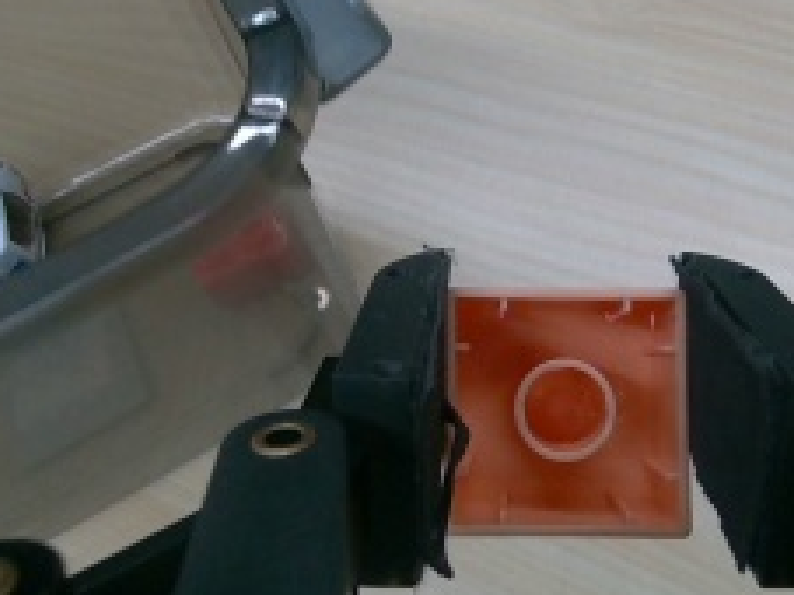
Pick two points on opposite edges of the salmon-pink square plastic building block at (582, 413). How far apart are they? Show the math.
Actual span ≈ 2.7 cm
Opposite edges: (459, 413), (683, 413)
Apparent span = 683 - 459 = 224 px
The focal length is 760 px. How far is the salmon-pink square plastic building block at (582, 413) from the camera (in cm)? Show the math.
Distance from the camera = focal length × actual span / apparent span = 760 × 2.7 / 224 = 9.2 cm
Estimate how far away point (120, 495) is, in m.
0.239
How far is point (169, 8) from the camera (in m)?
0.333
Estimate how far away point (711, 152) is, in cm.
27.4
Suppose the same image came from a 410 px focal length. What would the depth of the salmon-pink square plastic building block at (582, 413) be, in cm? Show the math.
Distance from the camera = focal length × actual span / apparent span = 410 × 2.7 / 224 = 4.9 cm
